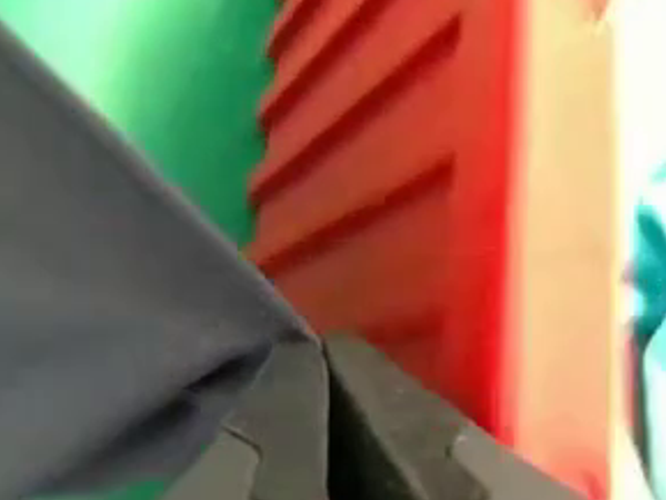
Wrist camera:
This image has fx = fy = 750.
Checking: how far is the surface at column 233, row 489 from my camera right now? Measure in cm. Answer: 6.2 cm
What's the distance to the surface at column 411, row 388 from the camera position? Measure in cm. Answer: 8.6 cm
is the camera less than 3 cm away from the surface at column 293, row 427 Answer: no
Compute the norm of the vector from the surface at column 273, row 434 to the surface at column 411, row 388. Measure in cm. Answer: 2.0 cm
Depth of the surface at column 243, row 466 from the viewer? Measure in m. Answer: 0.065 m
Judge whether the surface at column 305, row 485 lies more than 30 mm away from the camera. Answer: yes
